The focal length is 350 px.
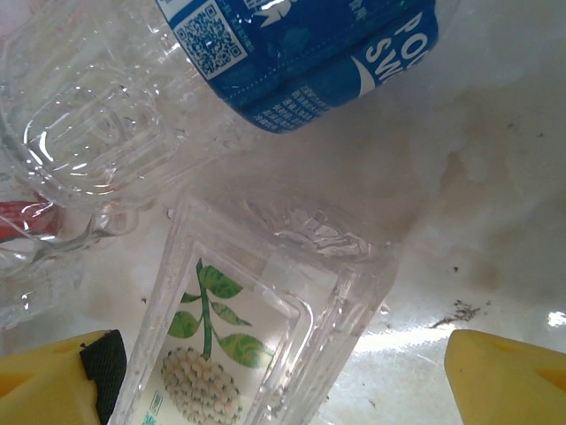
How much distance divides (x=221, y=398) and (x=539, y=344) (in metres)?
0.10

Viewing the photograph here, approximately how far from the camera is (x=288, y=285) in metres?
0.07

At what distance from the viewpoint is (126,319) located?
0.18 meters

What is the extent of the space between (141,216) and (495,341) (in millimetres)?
147

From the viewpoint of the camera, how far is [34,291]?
7.14 inches

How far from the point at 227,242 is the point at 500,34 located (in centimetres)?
9.5

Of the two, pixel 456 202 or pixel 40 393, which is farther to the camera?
pixel 456 202

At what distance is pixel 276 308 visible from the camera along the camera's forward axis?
7.4 centimetres

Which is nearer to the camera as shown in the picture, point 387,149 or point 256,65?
point 256,65

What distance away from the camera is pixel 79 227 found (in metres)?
0.19

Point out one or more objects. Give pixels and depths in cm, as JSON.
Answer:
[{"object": "leaf label", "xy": [257, 328], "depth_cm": 7.6}, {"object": "blue-labelled bottle", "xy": [309, 53], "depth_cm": 6.8}]

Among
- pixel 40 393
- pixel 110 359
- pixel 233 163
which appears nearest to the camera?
pixel 40 393

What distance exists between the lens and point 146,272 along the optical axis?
0.559 ft

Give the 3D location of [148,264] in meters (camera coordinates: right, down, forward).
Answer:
(-0.066, 0.023, 0.169)

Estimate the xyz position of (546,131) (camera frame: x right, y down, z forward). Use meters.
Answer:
(0.074, -0.024, 0.096)

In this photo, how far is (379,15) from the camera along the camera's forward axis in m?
0.06

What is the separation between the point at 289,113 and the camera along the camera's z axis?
8.4cm

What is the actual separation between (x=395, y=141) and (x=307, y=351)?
0.07m
